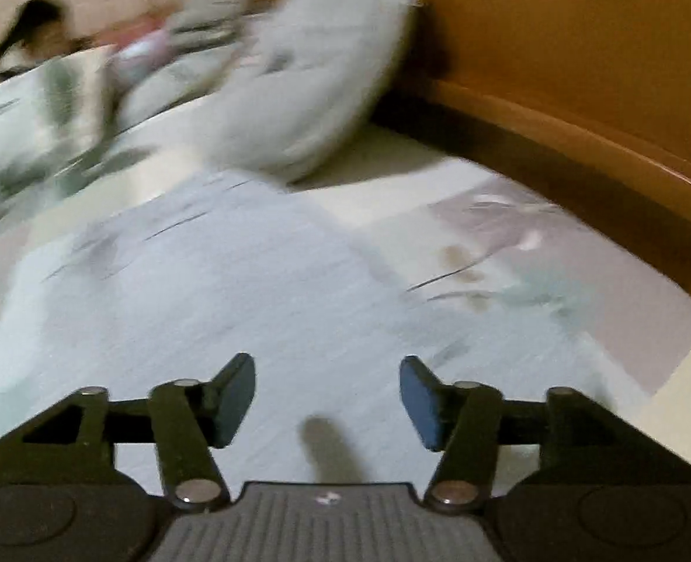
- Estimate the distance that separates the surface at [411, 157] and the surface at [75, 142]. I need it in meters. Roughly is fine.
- 0.57 meters
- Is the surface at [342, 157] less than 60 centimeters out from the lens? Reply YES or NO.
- YES
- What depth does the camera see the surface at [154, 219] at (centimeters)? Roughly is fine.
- 33 centimeters
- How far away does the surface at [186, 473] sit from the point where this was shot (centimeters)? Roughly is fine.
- 6 centimeters
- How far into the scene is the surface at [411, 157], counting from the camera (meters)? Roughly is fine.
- 0.42 meters
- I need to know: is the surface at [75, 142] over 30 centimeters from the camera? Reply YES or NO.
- YES
